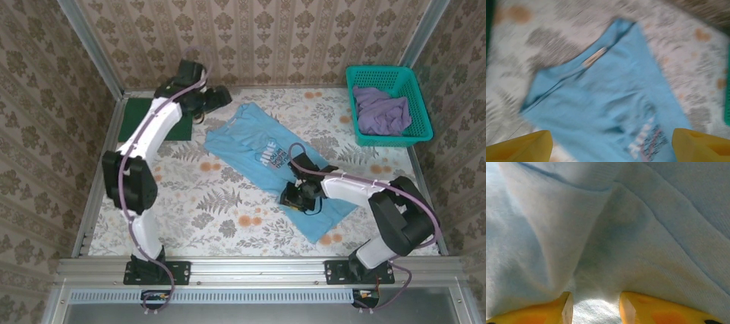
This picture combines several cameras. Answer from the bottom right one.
Operator: In the image from the wrist camera, what shift lines the gripper up on the blue cloth @ column 660, row 170 (centimetres)?
Robot: right: 2.0; up: 6.1
